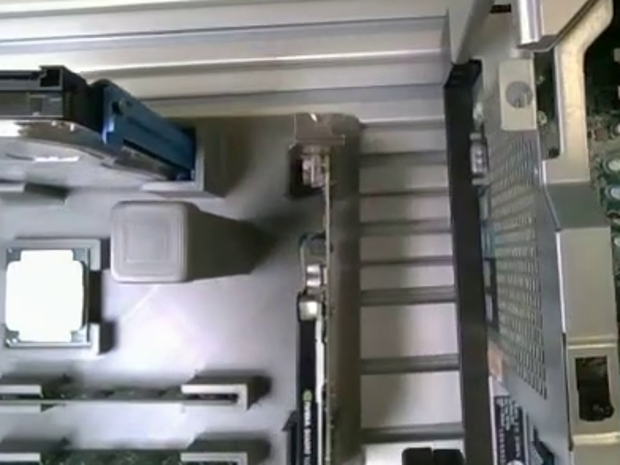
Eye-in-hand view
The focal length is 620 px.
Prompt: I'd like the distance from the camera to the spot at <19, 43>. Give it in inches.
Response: 15.6 inches

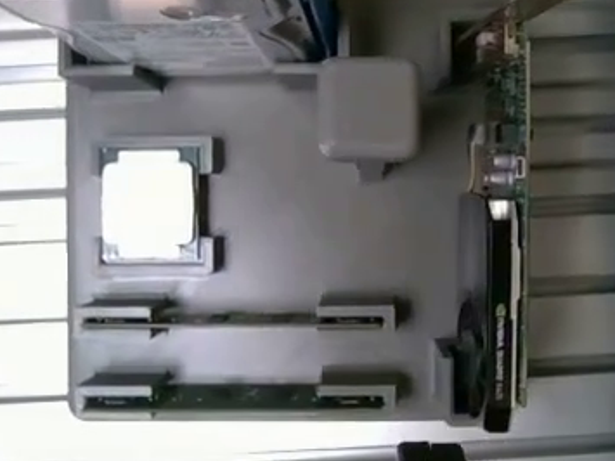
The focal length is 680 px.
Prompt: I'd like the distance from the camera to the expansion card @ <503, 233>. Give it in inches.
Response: 9.9 inches

